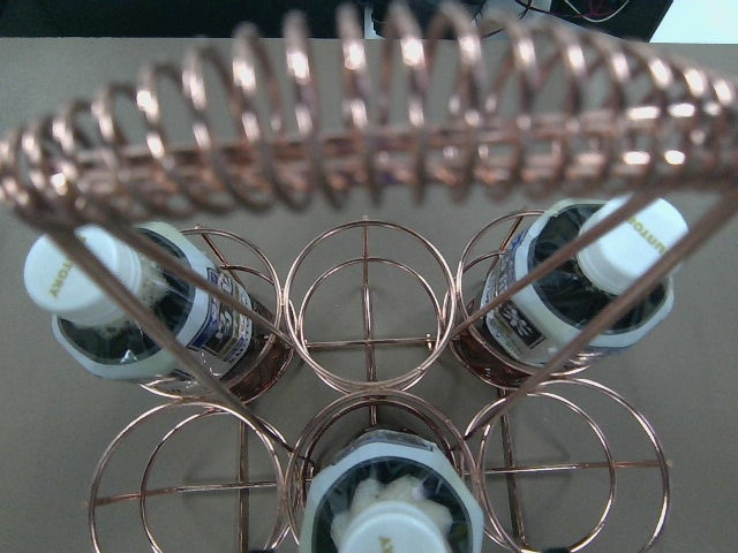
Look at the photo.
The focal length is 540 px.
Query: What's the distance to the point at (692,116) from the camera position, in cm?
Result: 9.9 cm.
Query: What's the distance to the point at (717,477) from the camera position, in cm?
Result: 34.7 cm.
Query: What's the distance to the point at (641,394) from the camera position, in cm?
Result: 36.4 cm.
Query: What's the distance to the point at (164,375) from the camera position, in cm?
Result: 21.4 cm.
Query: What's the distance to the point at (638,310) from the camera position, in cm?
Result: 20.3 cm.
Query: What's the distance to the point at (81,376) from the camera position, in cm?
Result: 36.6 cm.
